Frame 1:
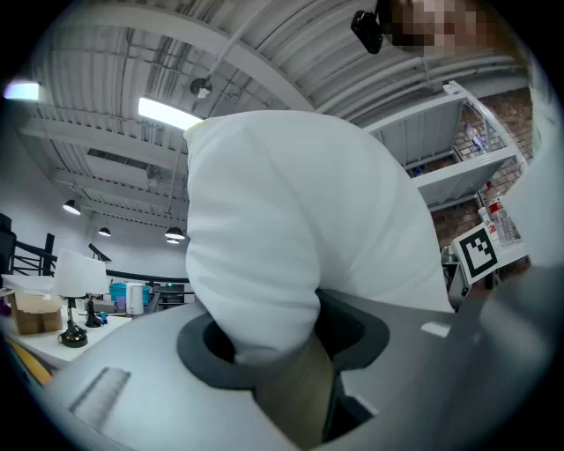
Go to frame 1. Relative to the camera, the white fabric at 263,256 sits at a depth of 64mm.
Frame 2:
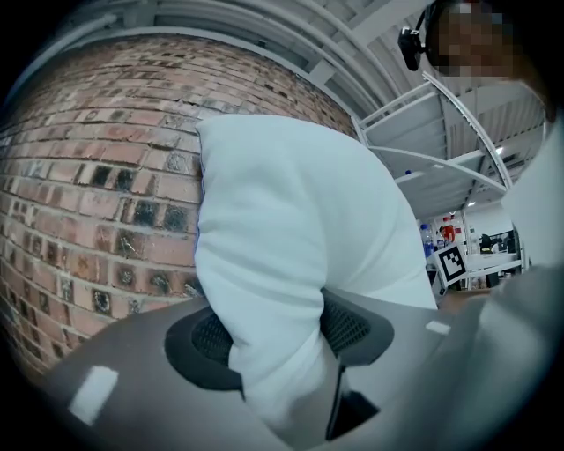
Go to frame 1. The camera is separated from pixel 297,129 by 70mm.
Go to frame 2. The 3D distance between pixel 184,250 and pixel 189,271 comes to 40mm.
